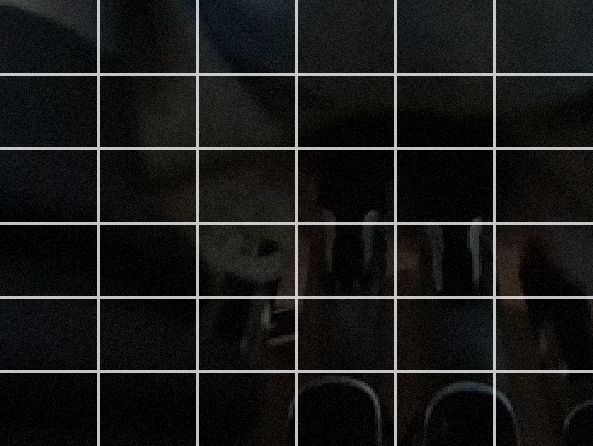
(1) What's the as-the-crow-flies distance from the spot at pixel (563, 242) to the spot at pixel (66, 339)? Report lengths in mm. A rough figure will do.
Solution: About 88 millimetres
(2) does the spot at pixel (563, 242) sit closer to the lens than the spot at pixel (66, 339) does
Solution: No
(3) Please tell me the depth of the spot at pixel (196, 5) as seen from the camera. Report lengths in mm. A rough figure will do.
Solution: About 85 millimetres
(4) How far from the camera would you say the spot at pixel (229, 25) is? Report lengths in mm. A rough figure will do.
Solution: About 85 millimetres
